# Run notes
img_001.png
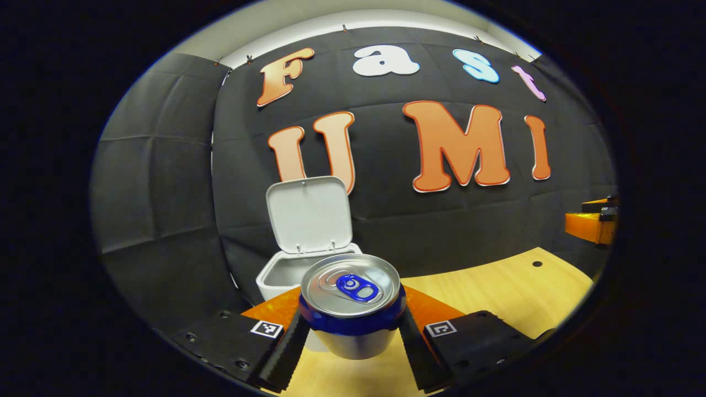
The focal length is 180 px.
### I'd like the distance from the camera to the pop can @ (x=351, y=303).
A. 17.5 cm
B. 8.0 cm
B.

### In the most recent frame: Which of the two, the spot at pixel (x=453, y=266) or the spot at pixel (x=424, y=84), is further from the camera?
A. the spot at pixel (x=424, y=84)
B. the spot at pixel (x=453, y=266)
B.

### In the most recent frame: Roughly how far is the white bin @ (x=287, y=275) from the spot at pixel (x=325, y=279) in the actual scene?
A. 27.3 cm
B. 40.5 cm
B.

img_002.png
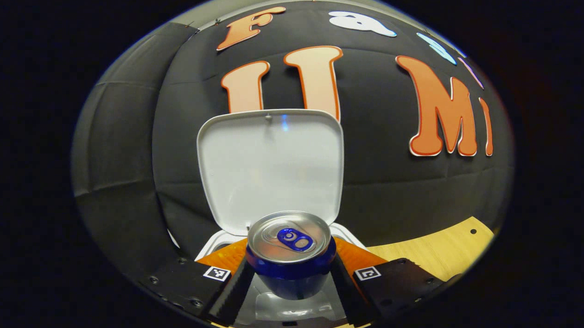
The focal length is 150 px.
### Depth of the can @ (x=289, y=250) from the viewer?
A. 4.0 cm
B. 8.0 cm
B.

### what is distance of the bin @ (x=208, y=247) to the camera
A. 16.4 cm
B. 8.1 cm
A.

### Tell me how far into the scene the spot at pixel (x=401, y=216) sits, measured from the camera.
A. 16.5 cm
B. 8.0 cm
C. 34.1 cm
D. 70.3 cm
C.

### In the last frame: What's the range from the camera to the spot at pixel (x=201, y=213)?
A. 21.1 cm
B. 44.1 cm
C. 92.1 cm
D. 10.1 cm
B.

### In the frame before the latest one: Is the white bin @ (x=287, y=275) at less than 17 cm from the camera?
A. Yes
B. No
B.

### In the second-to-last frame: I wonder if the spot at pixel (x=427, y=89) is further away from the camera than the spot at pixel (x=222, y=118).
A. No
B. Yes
A.

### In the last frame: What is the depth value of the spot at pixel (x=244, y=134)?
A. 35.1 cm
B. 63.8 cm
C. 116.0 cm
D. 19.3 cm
D.

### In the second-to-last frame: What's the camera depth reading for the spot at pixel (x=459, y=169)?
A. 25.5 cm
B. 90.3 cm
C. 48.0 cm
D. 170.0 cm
C.

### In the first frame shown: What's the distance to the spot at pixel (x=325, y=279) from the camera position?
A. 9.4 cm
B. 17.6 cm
A.

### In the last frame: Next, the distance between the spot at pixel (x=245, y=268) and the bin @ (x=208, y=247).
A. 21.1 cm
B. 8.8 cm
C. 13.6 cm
C.

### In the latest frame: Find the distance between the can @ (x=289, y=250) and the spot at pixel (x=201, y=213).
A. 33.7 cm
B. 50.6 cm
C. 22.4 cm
B.

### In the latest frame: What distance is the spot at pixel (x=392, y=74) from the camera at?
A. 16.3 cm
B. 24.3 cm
B.

